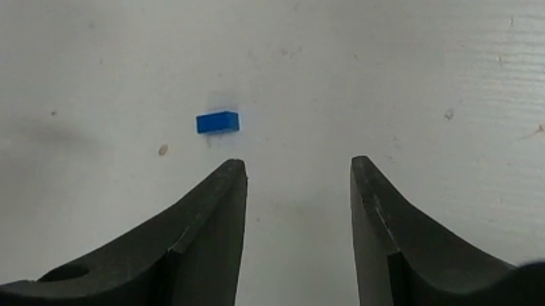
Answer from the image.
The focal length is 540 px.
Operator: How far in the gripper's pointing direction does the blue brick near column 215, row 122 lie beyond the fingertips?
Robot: 0.061 meters
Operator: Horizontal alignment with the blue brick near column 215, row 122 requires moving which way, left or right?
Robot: left
